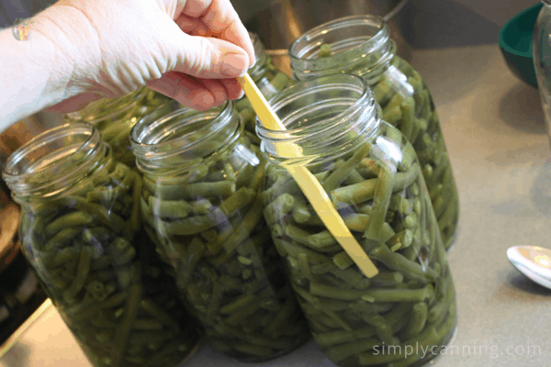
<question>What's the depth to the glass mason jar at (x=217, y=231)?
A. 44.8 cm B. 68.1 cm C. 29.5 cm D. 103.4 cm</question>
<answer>A.</answer>
